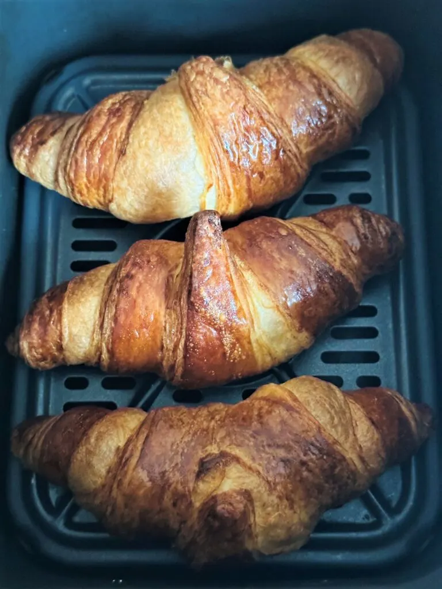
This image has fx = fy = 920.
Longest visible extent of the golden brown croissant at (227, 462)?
17.0 centimeters
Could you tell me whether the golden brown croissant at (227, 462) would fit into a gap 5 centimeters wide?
no
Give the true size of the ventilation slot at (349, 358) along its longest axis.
2.9 centimeters
